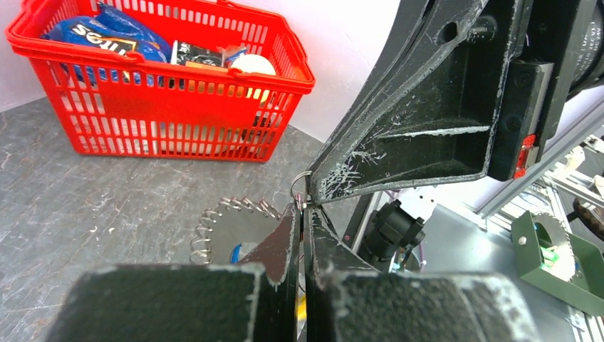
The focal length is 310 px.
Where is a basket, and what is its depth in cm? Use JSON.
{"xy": [200, 113], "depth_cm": 56.0}
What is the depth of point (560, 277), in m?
0.673
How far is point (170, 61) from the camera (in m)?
0.638
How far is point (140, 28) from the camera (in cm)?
65.7
